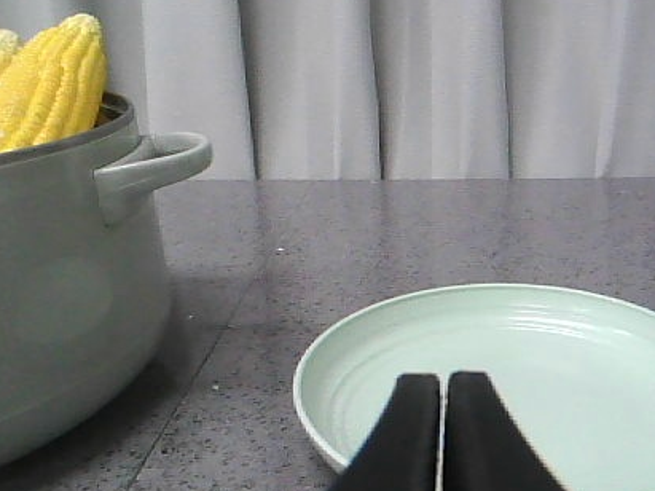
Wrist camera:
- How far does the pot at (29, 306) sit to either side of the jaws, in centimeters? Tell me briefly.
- From here, 15.7 centimeters left.
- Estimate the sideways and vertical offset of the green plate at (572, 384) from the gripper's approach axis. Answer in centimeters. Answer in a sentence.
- It's 6.5 centimeters right and 13.7 centimeters down in the gripper's frame.
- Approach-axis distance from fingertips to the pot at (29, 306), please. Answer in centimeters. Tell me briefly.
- 17.6 centimeters from the fingertips.
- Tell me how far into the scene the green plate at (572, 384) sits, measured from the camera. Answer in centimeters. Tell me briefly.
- Estimated at 38.9 centimeters.
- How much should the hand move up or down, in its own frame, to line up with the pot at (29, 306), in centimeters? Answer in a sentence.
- The TCP, moving up or down in the gripper's own frame to center on the pot at (29, 306), needs to go 6.5 centimeters down.
